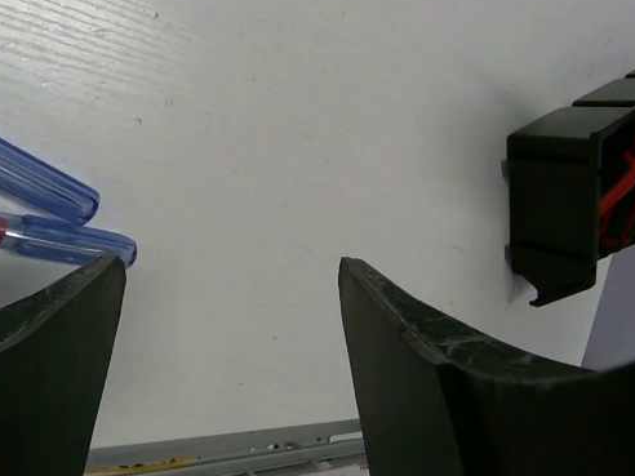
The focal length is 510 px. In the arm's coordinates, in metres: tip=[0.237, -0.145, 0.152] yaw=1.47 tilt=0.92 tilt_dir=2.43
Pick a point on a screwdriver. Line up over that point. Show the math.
Screwdriver: at (34, 236)
Spot straight below the gripper: (89, 211)
Error right in the image ~ -0.026 m
Error up in the image ~ -0.010 m
Image right, in the arm's axes = (cos(yaw), sin(yaw)) = (cos(1.47), sin(1.47)) = (0.101, 0.995)
Image up, in the arm's axes = (-sin(yaw), cos(yaw)) = (-0.995, 0.101)
Move = error right * image right + error up * image up = -0.026 * (0.101, 0.995) + (-0.010) * (-0.995, 0.101) = (0.007, -0.027) m
New position = tip + move = (0.237, -0.145) + (0.007, -0.027) = (0.244, -0.172) m
Distance to move = sqrt(0.007**2 + (-0.027)**2) = 0.028 m
Lined up to begin with (within 0.02 m)? 0.028 >= 0.02, so no
